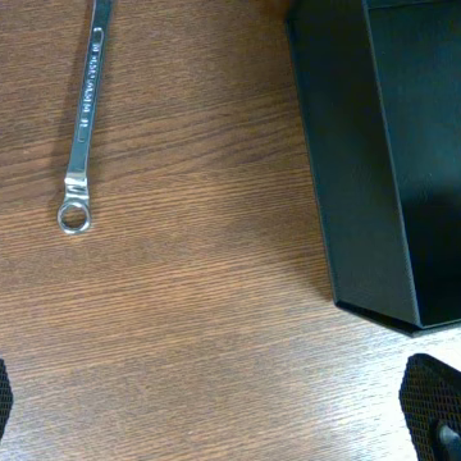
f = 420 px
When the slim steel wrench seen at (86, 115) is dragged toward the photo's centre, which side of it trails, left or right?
Left.
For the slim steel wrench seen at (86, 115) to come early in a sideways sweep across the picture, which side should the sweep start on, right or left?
Left.
